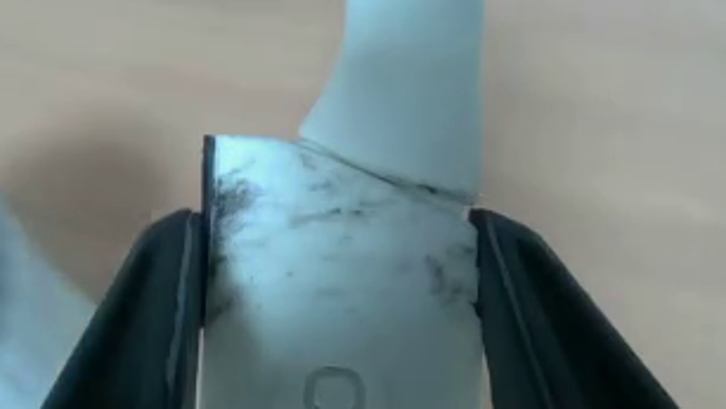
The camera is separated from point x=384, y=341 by 123 millimeters.
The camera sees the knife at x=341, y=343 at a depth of 121 millimeters.
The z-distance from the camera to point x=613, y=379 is 98 millimeters.
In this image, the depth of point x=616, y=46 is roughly 613 millimeters.
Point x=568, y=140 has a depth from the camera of 563 millimeters.
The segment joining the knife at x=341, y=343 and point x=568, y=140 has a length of 469 millimeters.
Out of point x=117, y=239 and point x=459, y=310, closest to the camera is point x=459, y=310.
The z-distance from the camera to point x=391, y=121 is 130 millimeters.
